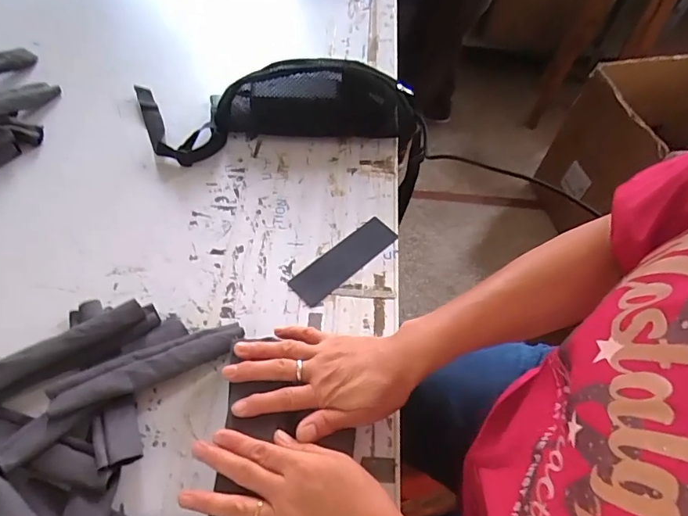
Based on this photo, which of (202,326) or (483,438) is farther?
(202,326)

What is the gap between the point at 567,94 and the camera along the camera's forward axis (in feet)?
6.175

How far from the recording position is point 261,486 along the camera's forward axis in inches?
14.42

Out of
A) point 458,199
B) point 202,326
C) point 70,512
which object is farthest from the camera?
point 458,199

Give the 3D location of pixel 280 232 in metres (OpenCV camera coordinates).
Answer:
(-0.081, -0.033, 0.585)

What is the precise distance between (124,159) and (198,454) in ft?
1.446

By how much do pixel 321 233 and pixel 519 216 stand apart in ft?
4.144

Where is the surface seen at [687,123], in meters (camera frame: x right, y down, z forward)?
(1.193, -0.466, 1.607)

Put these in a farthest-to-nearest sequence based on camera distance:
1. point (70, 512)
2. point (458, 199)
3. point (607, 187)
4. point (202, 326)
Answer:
1. point (458, 199)
2. point (607, 187)
3. point (202, 326)
4. point (70, 512)

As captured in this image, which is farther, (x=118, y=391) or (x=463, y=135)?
(x=463, y=135)

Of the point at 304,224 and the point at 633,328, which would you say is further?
the point at 304,224

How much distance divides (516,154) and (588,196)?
586 millimetres

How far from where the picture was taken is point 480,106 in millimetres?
1897

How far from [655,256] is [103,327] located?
473 millimetres

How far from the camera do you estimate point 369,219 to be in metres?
0.603

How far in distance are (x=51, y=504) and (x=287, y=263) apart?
1.055ft

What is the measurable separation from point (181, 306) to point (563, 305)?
39.4cm

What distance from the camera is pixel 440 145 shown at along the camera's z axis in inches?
76.46

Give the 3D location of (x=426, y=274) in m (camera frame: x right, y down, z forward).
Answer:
(0.263, 0.051, 1.473)

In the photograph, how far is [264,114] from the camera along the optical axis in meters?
0.670

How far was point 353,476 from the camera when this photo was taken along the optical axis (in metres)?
0.368

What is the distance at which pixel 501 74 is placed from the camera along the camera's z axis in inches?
72.02

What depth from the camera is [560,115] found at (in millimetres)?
1925
